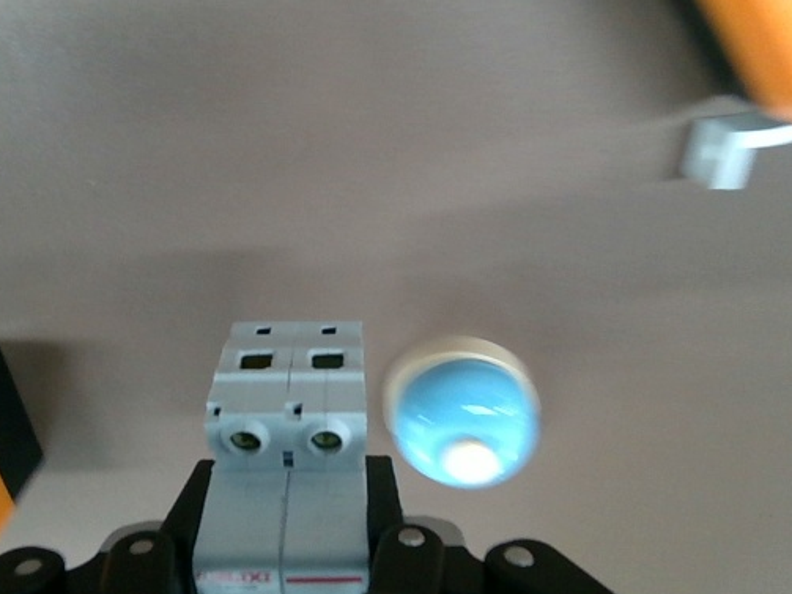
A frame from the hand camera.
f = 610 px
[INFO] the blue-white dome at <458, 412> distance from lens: 24.2 centimetres.
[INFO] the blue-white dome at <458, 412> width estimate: 6.5 centimetres.
